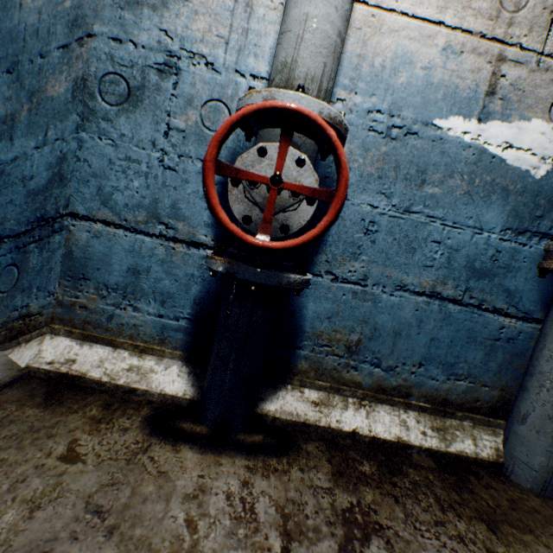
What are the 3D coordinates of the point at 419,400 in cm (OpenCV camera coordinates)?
(62, 54, 120)

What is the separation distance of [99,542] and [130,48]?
145 centimetres

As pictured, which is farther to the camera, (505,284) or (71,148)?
(505,284)

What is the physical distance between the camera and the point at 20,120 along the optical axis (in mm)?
1019

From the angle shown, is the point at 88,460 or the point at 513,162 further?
the point at 513,162

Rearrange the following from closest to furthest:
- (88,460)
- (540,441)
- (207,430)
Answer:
(88,460), (207,430), (540,441)

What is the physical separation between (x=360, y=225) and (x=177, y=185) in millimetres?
729

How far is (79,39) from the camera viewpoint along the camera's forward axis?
99 centimetres

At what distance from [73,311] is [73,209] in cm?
40

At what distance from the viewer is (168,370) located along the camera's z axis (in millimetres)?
1111

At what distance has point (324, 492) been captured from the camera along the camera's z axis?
0.84 meters

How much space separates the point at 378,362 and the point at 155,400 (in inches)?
35.9

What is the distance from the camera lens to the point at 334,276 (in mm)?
1120

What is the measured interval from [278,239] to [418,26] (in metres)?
0.94

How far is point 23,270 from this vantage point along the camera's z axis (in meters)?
1.09

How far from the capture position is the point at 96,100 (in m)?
1.01

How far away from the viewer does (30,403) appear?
92cm

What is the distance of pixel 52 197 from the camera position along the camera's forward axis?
3.47 feet

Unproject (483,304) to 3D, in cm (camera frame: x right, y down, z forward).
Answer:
(86, 12, 115)

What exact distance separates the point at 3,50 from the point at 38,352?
1107 mm

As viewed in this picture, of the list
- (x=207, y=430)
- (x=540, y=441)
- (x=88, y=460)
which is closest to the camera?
(x=88, y=460)

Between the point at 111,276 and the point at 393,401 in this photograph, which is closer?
the point at 111,276

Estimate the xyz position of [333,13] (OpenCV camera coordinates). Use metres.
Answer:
(0.17, -0.79, 0.83)
